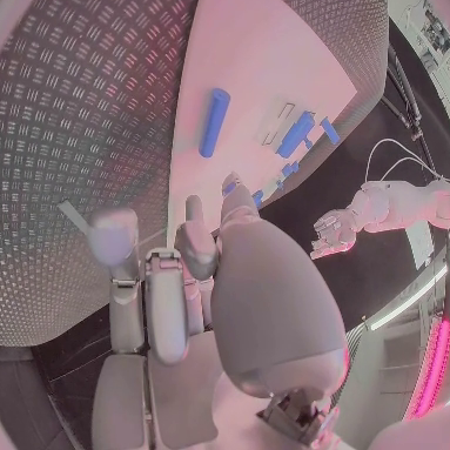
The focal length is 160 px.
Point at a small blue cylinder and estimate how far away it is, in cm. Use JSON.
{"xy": [220, 100], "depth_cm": 9.4}
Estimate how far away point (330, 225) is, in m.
0.381
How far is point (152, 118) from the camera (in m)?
0.092
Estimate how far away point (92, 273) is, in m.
0.179
